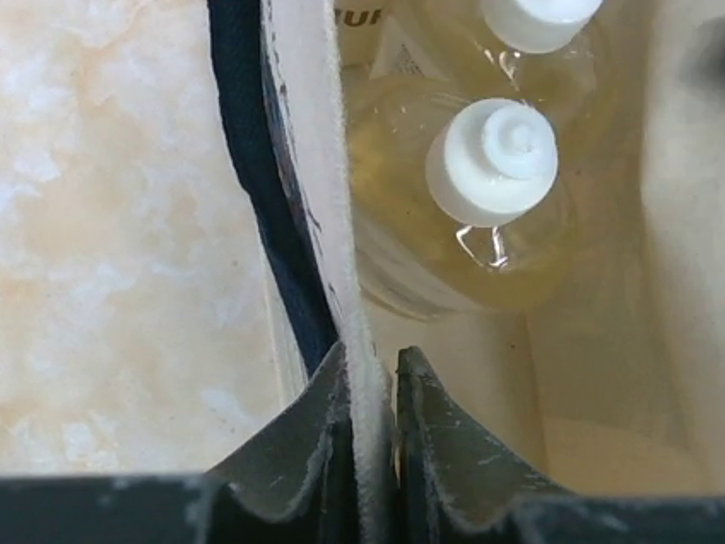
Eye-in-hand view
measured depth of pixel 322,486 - 8.1 cm
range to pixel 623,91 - 21.7 cm
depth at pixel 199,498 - 3.6 cm
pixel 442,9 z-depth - 20.8 cm
